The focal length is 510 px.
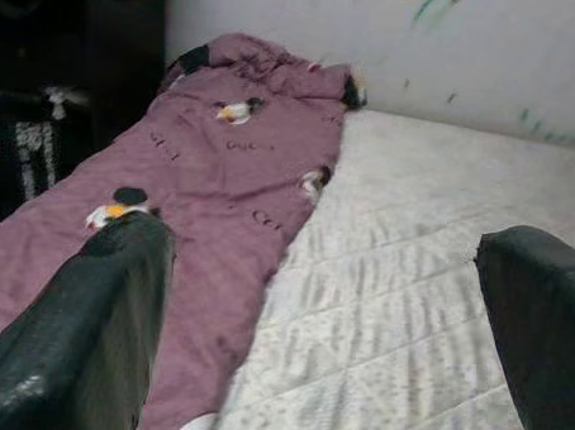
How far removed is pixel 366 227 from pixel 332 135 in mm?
322

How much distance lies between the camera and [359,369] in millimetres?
605

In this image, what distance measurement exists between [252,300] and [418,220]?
0.394 m

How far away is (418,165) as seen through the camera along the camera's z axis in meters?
1.131

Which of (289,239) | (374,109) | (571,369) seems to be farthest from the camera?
(374,109)

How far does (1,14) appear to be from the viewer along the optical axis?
3.616 feet

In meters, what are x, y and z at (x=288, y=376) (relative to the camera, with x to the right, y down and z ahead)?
(0.001, 0.184, 0.586)

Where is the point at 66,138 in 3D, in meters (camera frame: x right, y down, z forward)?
(-0.552, -0.191, 1.285)

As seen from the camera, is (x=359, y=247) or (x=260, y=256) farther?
(x=359, y=247)

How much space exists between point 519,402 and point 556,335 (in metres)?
0.021

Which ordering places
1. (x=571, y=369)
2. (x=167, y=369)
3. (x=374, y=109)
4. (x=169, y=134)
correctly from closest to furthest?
(x=571, y=369)
(x=167, y=369)
(x=169, y=134)
(x=374, y=109)

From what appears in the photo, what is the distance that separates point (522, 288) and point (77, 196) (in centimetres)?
85.0

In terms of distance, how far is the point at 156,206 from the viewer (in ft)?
2.716

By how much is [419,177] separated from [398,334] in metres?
0.490

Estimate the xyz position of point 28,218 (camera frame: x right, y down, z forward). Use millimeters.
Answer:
(-391, 5, 775)

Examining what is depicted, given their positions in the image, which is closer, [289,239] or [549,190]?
[289,239]

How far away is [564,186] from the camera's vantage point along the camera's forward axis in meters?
1.124

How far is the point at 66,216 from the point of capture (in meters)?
0.789

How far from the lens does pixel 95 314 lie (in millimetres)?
65

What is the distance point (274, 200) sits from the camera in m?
0.870

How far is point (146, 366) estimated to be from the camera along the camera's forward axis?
3.42 inches

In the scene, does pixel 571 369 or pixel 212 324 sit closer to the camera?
pixel 571 369

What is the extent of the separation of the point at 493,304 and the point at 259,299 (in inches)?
22.96
